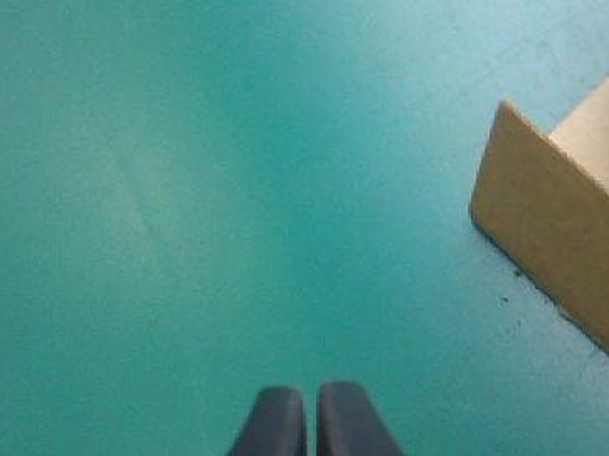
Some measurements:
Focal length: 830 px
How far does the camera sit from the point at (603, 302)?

34.3 centimeters

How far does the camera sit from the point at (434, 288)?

40.5 centimeters

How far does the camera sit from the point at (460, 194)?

41.2 centimeters

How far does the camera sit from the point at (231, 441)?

42.1 centimeters

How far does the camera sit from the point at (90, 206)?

48.6 centimeters

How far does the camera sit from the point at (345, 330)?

41.4 centimeters

